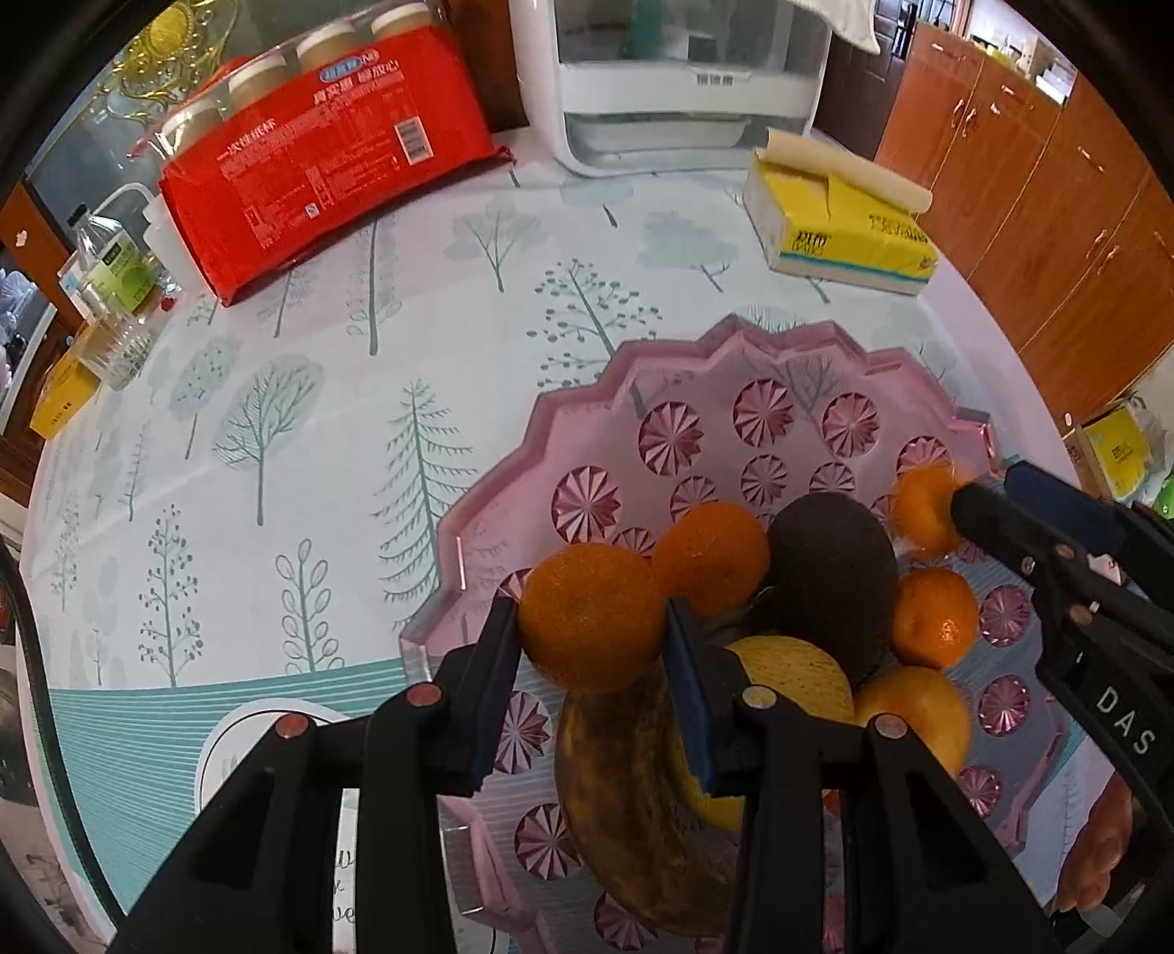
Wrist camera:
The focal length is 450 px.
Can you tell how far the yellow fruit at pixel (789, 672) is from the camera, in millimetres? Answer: 118 millimetres.
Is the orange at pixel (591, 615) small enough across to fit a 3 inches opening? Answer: Yes.
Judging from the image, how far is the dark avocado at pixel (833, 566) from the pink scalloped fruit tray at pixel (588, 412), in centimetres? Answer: 10.3 centimetres.
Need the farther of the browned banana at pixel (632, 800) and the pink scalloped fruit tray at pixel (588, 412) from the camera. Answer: The pink scalloped fruit tray.
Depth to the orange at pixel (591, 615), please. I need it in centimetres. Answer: 10.4 centimetres.
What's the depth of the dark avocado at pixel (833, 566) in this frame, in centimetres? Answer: 14.0 centimetres.
